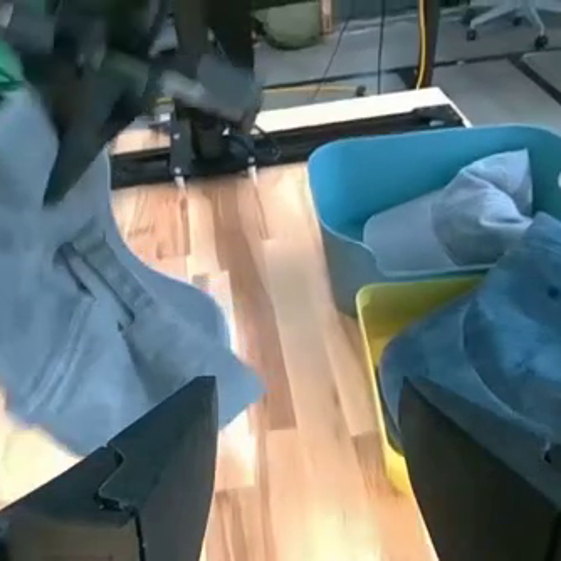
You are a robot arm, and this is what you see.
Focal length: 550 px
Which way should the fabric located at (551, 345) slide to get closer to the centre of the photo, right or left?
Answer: left
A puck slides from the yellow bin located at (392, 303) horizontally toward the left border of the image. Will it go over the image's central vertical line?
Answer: yes
